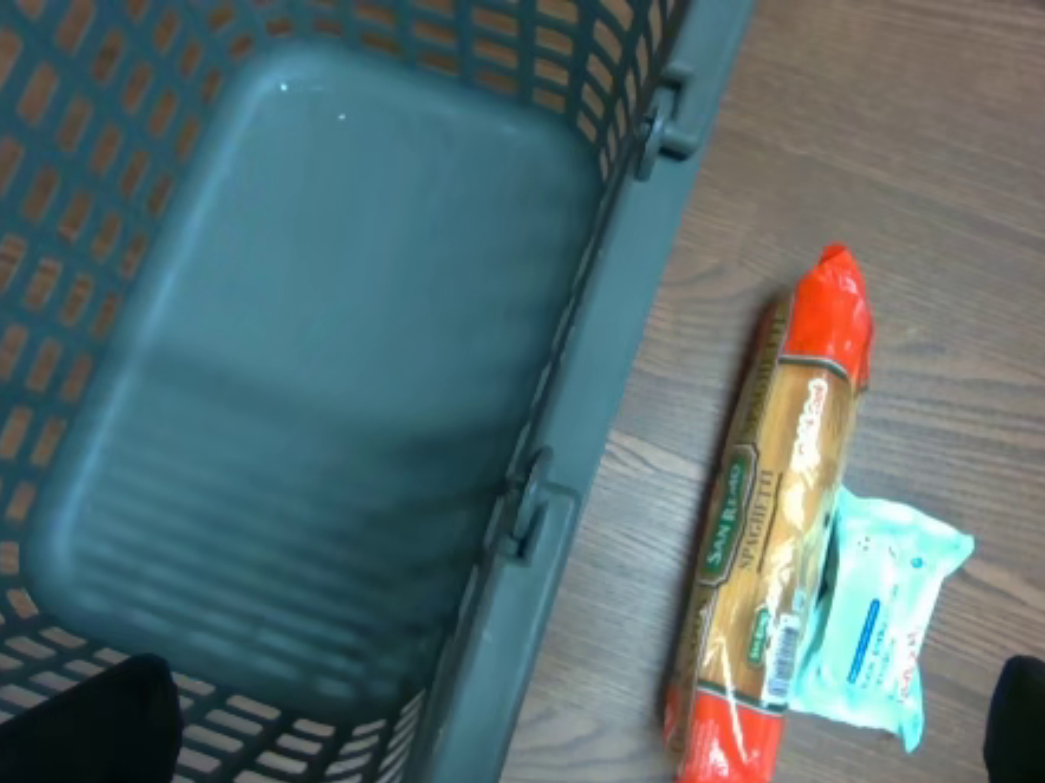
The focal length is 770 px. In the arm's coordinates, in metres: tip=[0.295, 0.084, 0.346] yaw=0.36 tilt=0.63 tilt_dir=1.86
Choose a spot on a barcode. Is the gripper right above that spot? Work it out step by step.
Barcode: at (786, 654)
Spot straight below the gripper: (537, 593)
Offset right in the image ~ 0.126 m
Offset up in the image ~ -0.028 m
Image right, in the arm's axes = (cos(yaw), sin(yaw)) = (cos(0.36), sin(0.36)) = (0.936, 0.352)
Image up, in the arm's axes = (-sin(yaw), cos(yaw)) = (-0.352, 0.936)
Move = offset right * image right + offset up * image up = 0.126 * (0.936, 0.352) + (-0.028) * (-0.352, 0.936) = (0.128, 0.018) m
New position = tip + move = (0.295, 0.084) + (0.128, 0.018) = (0.423, 0.102) m
Length of the move = sqrt(0.128**2 + 0.018**2) = 0.129 m
Lined up (within 0.02 m)? 0.129 >= 0.02, so no
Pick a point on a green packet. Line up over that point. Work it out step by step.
Green packet: at (894, 552)
Spot straight below the gripper: (537, 593)
Offset right in the image ~ 0.197 m
Offset up in the image ~ 0.023 m
Image right, in the arm's axes = (cos(yaw), sin(yaw)) = (cos(0.36), sin(0.36)) = (0.936, 0.352)
Image up, in the arm's axes = (-sin(yaw), cos(yaw)) = (-0.352, 0.936)
Move = offset right * image right + offset up * image up = 0.197 * (0.936, 0.352) + 0.023 * (-0.352, 0.936) = (0.176, 0.091) m
New position = tip + move = (0.295, 0.084) + (0.176, 0.091) = (0.471, 0.175) m
Length of the move = sqrt(0.176**2 + 0.091**2) = 0.198 m
Lined up before the move (within 0.02 m)? 0.198 >= 0.02, so no
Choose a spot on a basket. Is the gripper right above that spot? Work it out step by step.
Basket: at (244, 244)
Spot straight below the gripper: (537, 593)
Offset right in the image ~ -0.172 m
Offset up in the image ~ 0.195 m
Image right, in the arm's axes = (cos(yaw), sin(yaw)) = (cos(0.36), sin(0.36)) = (0.936, 0.352)
Image up, in the arm's axes = (-sin(yaw), cos(yaw)) = (-0.352, 0.936)
Move = offset right * image right + offset up * image up = -0.172 * (0.936, 0.352) + 0.195 * (-0.352, 0.936) = (-0.230, 0.122) m
New position = tip + move = (0.295, 0.084) + (-0.230, 0.122) = (0.065, 0.206) m
Length of the move = sqrt((-0.230)**2 + 0.122**2) = 0.260 m
Lined up (within 0.02 m)? 0.260 >= 0.02, so no
